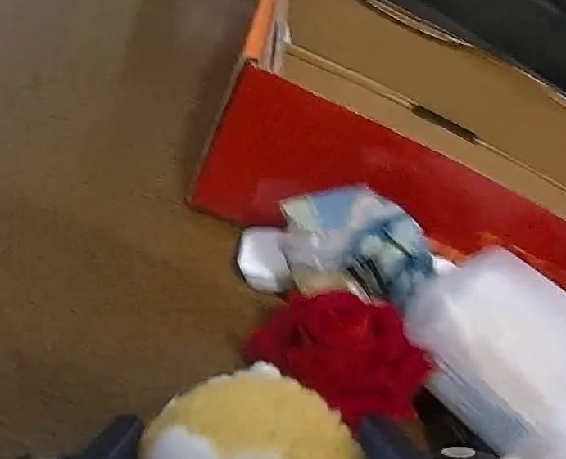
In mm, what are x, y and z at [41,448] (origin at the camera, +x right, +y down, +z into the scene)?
(-66, 60, 151)

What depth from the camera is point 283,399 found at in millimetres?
125

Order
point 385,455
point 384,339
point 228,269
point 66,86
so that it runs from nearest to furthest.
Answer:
1. point 385,455
2. point 384,339
3. point 228,269
4. point 66,86

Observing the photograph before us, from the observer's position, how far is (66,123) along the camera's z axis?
26.8 cm

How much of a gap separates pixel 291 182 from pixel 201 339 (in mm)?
75

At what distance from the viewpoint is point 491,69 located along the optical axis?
1.394 ft

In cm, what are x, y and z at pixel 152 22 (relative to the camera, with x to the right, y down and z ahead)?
(-8.5, -14.0, 38.7)

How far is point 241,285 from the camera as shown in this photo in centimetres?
23.4

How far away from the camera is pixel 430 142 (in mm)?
416

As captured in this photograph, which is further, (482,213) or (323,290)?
(482,213)

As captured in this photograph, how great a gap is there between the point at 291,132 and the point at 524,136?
290 mm

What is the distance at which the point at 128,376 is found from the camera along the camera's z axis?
0.18 meters

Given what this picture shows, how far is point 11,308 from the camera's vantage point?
18.2 centimetres

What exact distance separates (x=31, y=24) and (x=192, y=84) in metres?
0.10

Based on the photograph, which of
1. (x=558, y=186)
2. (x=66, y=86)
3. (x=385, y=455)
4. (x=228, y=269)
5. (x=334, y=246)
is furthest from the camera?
(x=558, y=186)

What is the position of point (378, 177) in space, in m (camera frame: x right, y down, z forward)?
(0.037, -0.021, 0.236)

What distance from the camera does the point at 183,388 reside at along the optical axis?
7.39 inches

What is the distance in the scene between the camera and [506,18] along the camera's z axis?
480 mm

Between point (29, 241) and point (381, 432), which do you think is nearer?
point (381, 432)

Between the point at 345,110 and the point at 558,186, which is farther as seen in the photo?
the point at 558,186

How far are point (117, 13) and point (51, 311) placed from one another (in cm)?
26.1

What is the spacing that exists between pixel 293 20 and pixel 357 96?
0.07 meters

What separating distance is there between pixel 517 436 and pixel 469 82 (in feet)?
1.04
